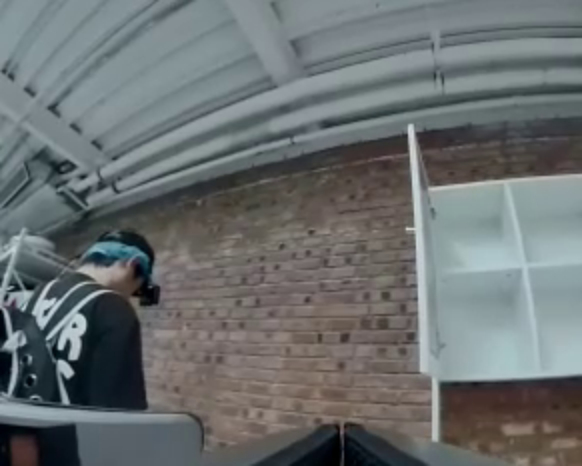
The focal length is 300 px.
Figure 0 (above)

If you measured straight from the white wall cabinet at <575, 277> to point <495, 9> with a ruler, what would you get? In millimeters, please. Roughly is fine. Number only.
1421
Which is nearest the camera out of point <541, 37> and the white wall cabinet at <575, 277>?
white wall cabinet at <575, 277>
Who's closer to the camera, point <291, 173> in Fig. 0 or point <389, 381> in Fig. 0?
point <389, 381> in Fig. 0
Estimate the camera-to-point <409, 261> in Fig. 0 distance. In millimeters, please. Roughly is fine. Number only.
1228
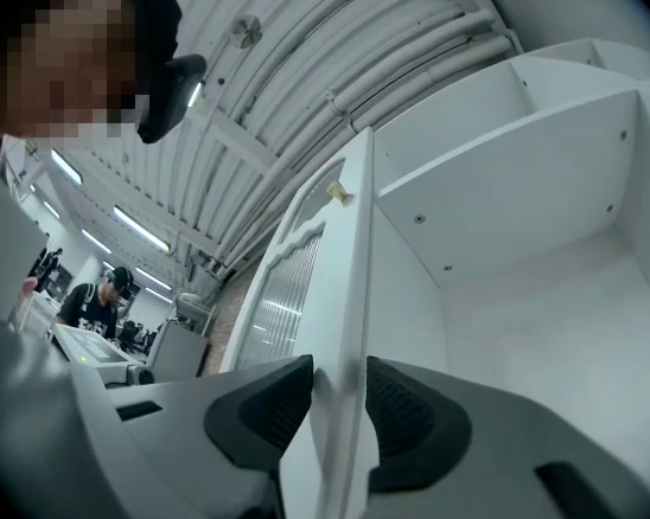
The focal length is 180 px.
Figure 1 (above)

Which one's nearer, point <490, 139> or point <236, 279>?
point <490, 139>
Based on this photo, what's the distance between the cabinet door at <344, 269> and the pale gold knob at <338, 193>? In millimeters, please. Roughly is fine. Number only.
105
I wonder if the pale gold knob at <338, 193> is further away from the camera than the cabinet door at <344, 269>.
Yes.
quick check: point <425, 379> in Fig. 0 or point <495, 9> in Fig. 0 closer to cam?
point <425, 379> in Fig. 0
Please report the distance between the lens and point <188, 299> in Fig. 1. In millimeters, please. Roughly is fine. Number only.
2405
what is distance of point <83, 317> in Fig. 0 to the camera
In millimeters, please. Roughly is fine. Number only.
512
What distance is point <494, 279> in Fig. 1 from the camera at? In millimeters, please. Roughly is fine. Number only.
239
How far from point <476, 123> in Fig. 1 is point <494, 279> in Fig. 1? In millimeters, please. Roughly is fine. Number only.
383
